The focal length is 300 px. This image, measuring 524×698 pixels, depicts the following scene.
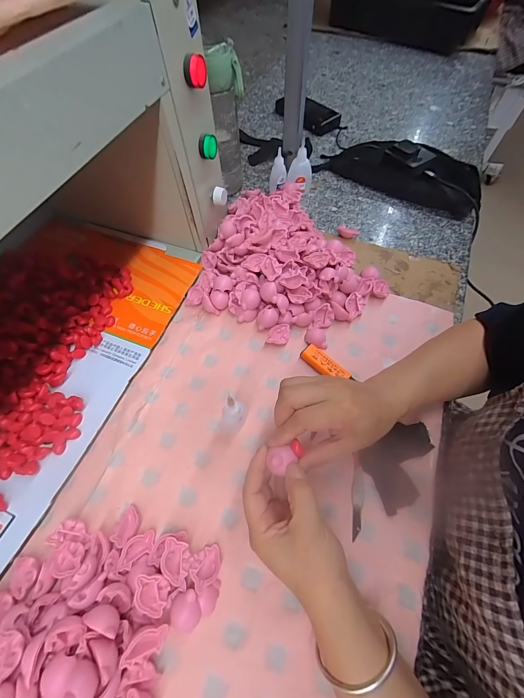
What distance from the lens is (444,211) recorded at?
0.537 meters

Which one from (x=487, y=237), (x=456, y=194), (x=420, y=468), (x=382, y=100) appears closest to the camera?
(x=420, y=468)

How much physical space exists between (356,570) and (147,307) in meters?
0.401

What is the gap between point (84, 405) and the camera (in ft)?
1.174

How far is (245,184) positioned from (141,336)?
0.379 meters

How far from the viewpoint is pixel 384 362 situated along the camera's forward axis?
398 mm

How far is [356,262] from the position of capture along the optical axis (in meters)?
0.482

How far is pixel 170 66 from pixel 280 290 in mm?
260

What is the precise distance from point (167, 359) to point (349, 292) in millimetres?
273

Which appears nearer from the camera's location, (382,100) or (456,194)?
(456,194)

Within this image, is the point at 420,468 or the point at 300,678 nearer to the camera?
the point at 300,678

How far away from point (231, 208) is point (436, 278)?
35.4cm

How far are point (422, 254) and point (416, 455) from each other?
1.089ft

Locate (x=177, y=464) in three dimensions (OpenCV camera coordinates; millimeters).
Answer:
(-96, 132, 341)

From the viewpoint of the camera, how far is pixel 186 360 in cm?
39.9

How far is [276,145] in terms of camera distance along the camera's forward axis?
634 mm

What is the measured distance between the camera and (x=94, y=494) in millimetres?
325

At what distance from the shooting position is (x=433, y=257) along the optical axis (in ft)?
1.604

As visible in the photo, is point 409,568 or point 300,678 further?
point 409,568

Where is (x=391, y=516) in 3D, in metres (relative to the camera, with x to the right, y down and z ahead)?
(0.136, 0.176, 0.314)

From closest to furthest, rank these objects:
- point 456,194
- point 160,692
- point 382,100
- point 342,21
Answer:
point 160,692, point 456,194, point 382,100, point 342,21

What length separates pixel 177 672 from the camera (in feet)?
0.848

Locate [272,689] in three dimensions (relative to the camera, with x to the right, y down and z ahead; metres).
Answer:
(0.009, 0.287, 0.252)
